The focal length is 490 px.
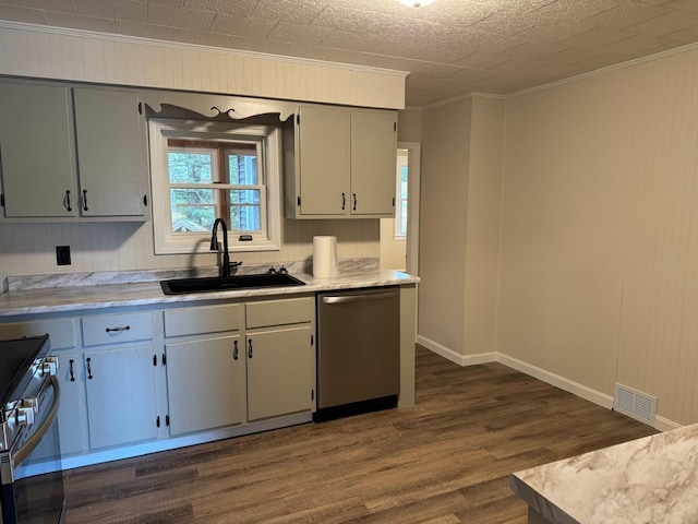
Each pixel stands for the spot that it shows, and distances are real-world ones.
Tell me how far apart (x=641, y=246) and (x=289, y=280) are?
2315 millimetres

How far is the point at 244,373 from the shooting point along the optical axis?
296cm

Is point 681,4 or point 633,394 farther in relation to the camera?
point 633,394

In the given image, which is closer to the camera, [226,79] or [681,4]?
[681,4]

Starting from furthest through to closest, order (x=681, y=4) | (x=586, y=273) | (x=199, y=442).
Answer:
(x=586, y=273), (x=199, y=442), (x=681, y=4)

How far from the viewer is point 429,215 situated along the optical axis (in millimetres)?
4711

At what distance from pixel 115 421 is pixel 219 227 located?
1.42 m

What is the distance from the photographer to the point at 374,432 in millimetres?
3090

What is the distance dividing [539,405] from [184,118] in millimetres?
3161

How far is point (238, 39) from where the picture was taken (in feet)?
9.13

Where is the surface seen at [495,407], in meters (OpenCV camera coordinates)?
(1.04, 1.03, 3.47)

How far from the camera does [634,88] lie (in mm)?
3168

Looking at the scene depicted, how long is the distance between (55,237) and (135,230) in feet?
1.50

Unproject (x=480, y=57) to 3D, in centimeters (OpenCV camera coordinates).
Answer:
(83, -129, 310)

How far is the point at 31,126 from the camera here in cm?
265

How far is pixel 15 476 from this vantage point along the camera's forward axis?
129 cm

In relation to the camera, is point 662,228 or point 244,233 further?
point 244,233

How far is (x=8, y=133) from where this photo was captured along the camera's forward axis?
103 inches

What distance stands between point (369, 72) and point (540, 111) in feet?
4.80

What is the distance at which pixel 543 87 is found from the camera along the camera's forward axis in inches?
150

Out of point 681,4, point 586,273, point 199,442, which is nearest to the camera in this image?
point 681,4

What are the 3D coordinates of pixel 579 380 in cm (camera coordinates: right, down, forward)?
(172, 88, 367)

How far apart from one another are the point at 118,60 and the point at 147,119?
1.57ft
